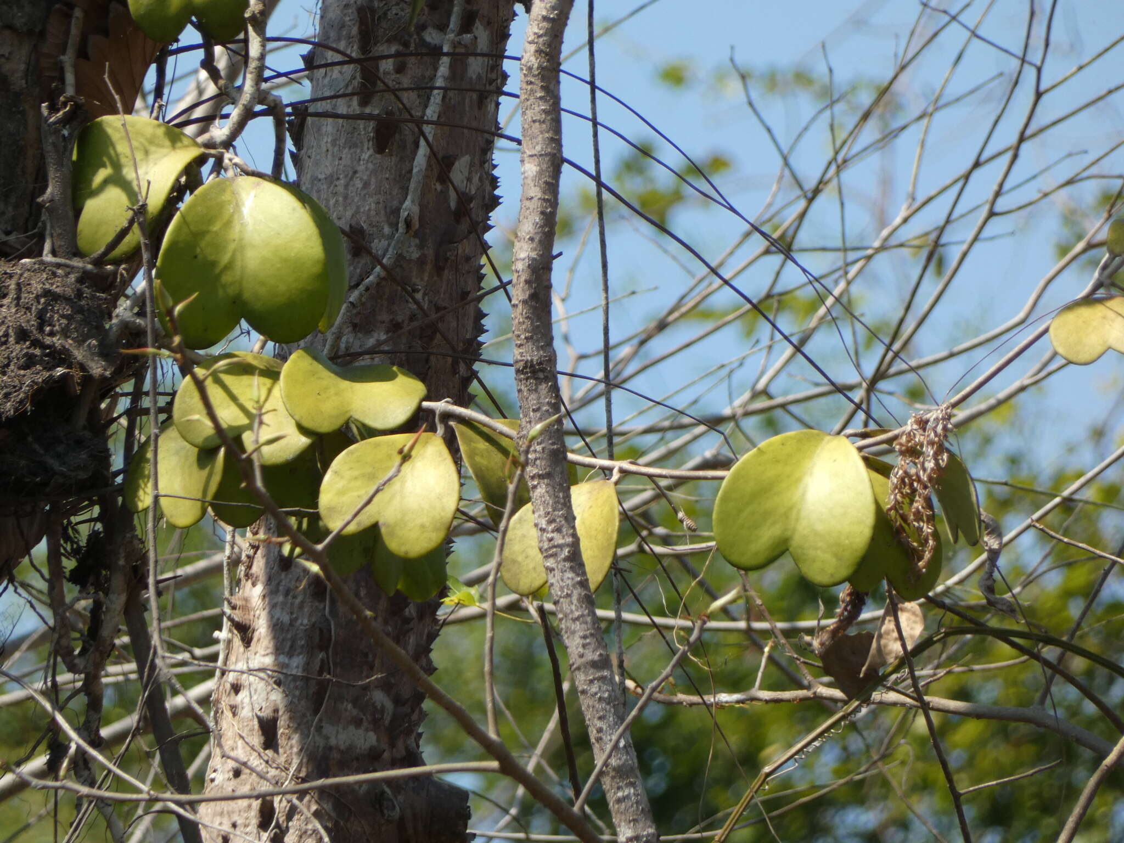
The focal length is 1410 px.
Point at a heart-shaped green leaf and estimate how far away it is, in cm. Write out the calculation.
Location: (253, 261)
Endpoints: (161, 256), (345, 268)
Apparent size = √((345 - 161)² + (268 - 256)²) = 184 px
Actual size ≈ 12.5 cm
Distance from the camera = focal length × actual size / apparent size = 1410 × 12.5 / 184 = 95.8 cm
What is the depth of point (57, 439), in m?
1.018
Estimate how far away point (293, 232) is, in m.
0.963
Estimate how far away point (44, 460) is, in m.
1.004
